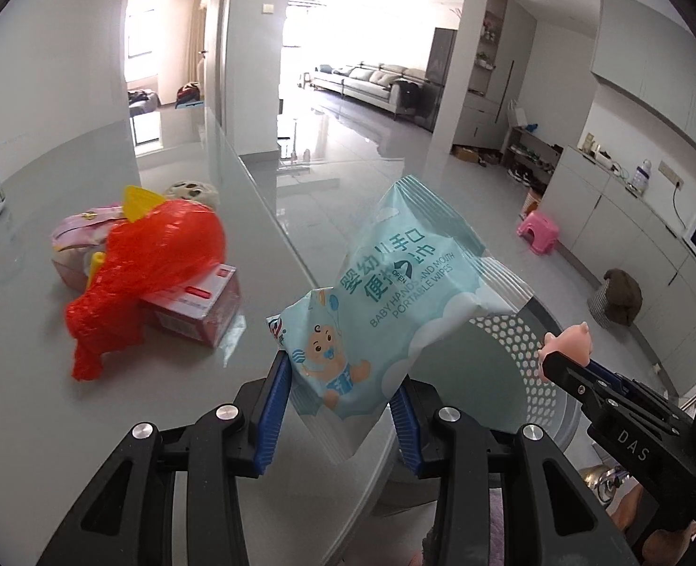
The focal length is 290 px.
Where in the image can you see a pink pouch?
(78, 220)

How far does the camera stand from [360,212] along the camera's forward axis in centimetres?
182.1

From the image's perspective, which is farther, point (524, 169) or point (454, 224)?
point (524, 169)

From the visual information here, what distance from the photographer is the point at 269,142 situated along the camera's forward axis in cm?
219.4

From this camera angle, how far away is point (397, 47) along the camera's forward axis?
3.885 metres

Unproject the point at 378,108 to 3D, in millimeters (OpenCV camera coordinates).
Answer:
(573, -3158, 4548)

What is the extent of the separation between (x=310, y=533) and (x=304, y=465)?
0.045 metres

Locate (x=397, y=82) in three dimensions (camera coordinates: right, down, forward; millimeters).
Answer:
(792, -3078, 3645)

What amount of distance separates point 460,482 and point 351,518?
0.402 ft

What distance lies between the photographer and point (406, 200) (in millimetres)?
110

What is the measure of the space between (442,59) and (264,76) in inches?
115.41

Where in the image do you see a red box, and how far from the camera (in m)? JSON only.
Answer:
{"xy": [202, 308], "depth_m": 0.175}

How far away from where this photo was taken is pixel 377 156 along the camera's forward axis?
2647mm

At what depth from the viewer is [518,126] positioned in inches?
118.56

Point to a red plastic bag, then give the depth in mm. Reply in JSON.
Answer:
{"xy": [158, 263], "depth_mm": 170}

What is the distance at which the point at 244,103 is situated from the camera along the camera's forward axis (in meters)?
1.829

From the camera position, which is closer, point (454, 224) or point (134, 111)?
point (454, 224)

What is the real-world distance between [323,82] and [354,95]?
133.3 centimetres

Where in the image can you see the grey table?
[31,417]

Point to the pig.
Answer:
(569, 340)

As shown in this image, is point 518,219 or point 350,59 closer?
point 518,219

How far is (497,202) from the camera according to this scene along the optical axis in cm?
238.4

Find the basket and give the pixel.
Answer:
(502, 333)
